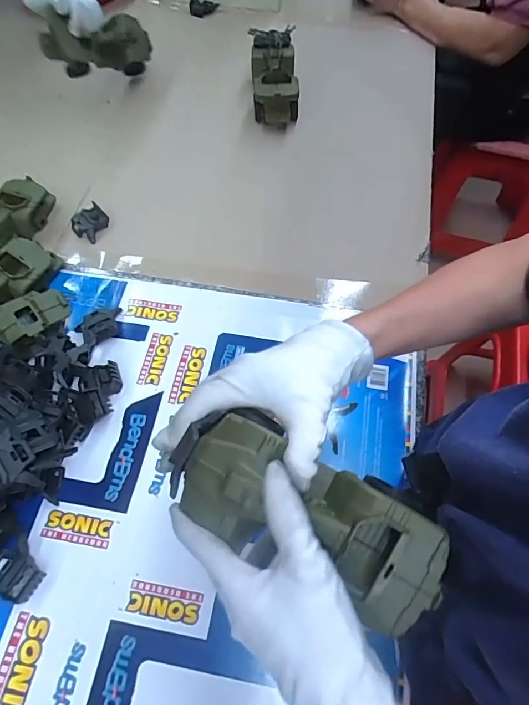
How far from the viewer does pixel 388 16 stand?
0.935m

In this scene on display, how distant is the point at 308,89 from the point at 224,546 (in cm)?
105.4

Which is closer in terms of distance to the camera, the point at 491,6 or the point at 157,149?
the point at 491,6

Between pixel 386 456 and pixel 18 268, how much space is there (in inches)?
21.78

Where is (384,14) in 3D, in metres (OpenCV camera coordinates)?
(0.255, -0.718, 0.934)

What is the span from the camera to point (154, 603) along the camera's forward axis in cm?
46.7

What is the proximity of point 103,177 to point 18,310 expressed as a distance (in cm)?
75.5

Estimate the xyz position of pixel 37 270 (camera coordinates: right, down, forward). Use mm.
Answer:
(-311, -113, 603)

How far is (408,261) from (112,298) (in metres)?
1.060

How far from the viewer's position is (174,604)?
467 millimetres

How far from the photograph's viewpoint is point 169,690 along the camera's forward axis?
0.434m

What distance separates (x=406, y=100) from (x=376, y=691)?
3.765 feet

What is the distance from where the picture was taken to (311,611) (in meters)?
0.240

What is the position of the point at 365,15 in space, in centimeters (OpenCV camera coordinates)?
(21.7, -72.2, 94.5)

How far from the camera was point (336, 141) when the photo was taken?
111.7cm

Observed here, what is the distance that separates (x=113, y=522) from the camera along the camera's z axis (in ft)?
1.649

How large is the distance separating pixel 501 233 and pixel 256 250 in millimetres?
832

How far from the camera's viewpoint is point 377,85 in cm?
101.4

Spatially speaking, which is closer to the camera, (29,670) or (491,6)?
(29,670)

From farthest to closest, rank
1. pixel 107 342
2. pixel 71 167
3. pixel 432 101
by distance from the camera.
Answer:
pixel 71 167
pixel 432 101
pixel 107 342

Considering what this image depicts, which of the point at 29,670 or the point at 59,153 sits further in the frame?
the point at 59,153

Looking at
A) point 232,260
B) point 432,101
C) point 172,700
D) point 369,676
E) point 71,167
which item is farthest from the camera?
point 232,260

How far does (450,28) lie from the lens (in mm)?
841
